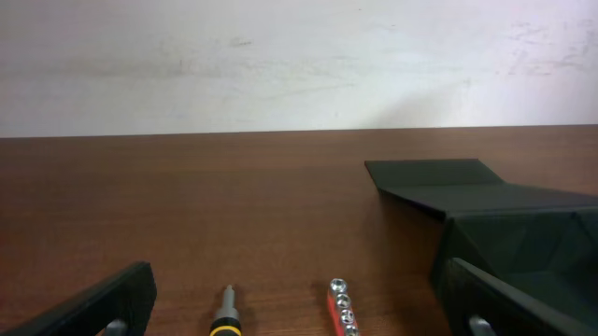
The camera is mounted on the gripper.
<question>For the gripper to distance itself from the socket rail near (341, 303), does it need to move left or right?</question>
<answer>Left.</answer>
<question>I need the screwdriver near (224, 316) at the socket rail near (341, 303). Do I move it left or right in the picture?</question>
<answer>Right.</answer>
